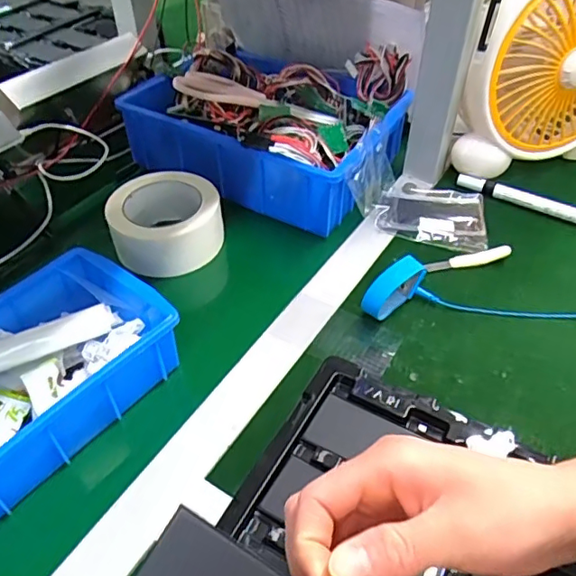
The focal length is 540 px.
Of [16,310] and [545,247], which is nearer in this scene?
[16,310]

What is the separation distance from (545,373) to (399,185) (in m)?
0.273

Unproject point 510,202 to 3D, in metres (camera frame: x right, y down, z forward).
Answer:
(0.249, -0.095, 0.607)

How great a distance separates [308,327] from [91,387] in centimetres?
19.3

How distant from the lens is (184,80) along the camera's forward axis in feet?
1.969

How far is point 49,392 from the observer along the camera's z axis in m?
0.408

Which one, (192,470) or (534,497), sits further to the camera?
(192,470)

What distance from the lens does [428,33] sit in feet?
1.841

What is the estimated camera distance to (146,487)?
38.6 cm

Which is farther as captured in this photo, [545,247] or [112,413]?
[545,247]

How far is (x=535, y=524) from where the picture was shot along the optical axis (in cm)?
22.7

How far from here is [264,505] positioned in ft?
1.147

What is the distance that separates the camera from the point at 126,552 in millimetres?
359

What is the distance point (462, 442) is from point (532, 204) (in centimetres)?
33.7

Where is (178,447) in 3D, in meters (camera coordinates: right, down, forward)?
(-0.082, 0.118, 0.403)

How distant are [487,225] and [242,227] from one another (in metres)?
0.262

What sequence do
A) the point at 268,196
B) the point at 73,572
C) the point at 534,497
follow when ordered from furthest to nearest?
the point at 268,196 > the point at 73,572 > the point at 534,497

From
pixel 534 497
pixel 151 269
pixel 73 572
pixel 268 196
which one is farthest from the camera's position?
pixel 268 196

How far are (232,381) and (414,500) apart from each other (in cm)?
23.5

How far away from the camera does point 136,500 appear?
38.1 cm

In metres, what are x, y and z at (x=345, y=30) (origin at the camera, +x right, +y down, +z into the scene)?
(0.065, -0.293, 0.617)

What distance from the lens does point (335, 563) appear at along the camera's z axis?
214 mm

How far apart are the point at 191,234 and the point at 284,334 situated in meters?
0.134
